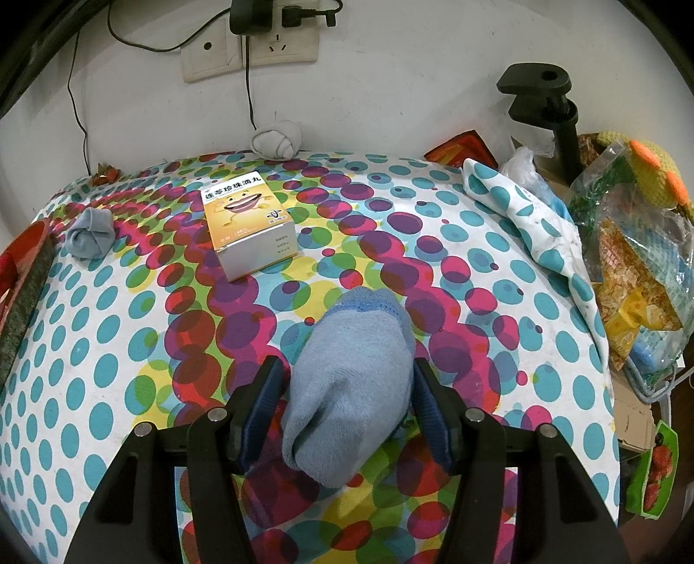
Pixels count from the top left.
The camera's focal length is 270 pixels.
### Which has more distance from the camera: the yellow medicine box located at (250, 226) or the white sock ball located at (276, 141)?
the white sock ball

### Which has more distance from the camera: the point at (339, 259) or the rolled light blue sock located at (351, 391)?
the point at (339, 259)

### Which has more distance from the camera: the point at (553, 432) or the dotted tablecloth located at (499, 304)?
the dotted tablecloth located at (499, 304)

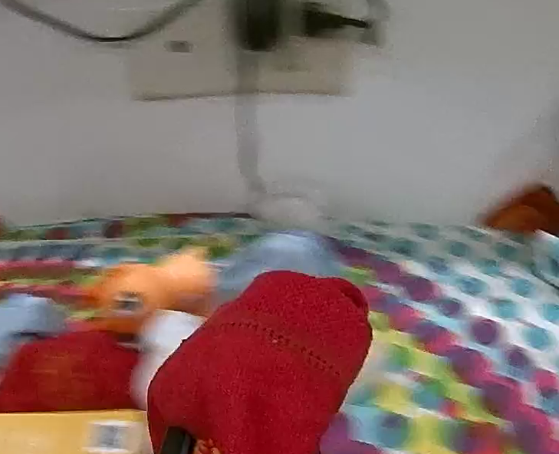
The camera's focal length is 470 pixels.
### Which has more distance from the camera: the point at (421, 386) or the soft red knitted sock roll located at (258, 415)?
the point at (421, 386)

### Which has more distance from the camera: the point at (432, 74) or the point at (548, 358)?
the point at (432, 74)

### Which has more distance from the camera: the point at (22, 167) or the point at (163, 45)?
the point at (22, 167)

